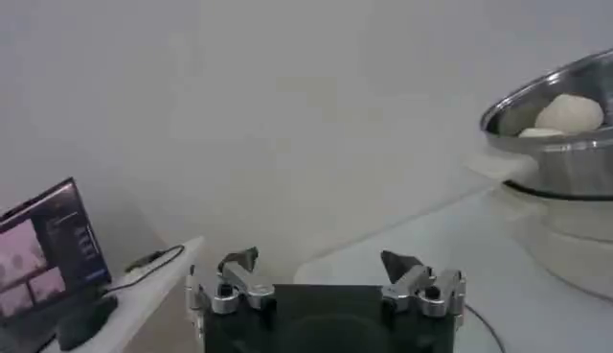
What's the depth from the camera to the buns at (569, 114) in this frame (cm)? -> 42.4 centimetres
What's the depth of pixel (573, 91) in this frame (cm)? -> 47.1 centimetres
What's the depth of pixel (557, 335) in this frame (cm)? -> 36.3 centimetres
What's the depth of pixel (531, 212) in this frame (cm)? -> 36.6 centimetres
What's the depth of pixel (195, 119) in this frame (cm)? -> 72.9 centimetres
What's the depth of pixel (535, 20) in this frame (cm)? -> 58.8 centimetres
